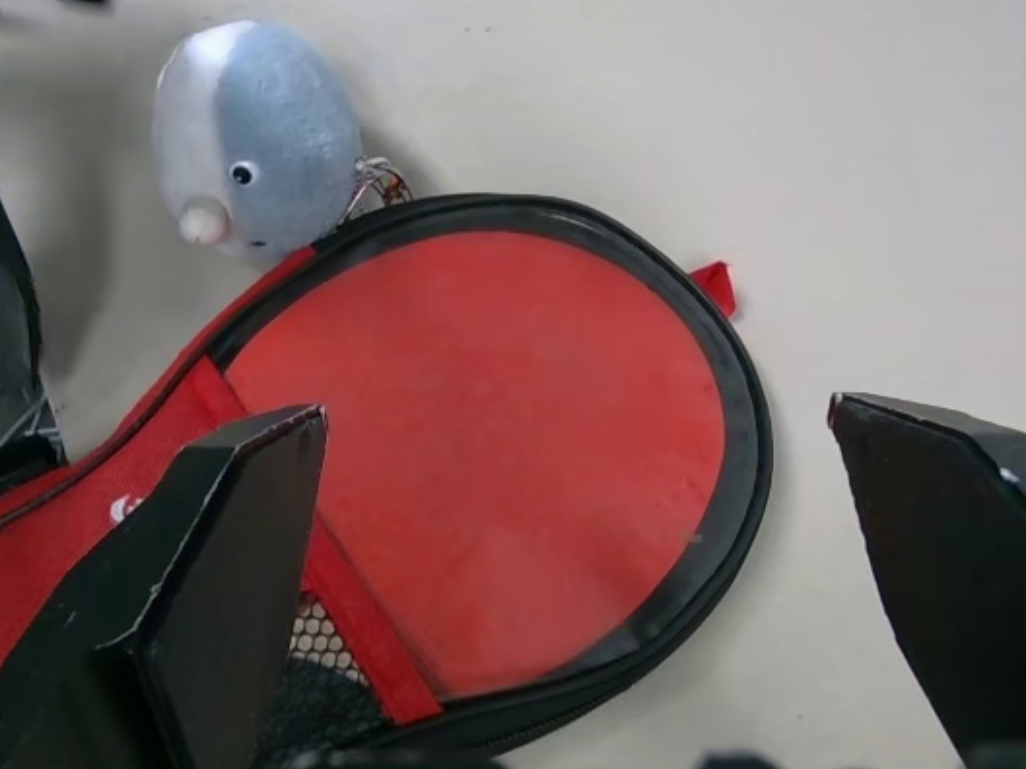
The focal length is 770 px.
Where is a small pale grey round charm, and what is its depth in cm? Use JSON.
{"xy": [255, 131], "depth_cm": 23.5}
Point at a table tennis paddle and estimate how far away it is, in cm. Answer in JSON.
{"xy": [500, 443], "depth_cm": 23.5}
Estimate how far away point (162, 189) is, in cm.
24.6
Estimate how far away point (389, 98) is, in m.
0.32
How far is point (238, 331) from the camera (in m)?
0.24
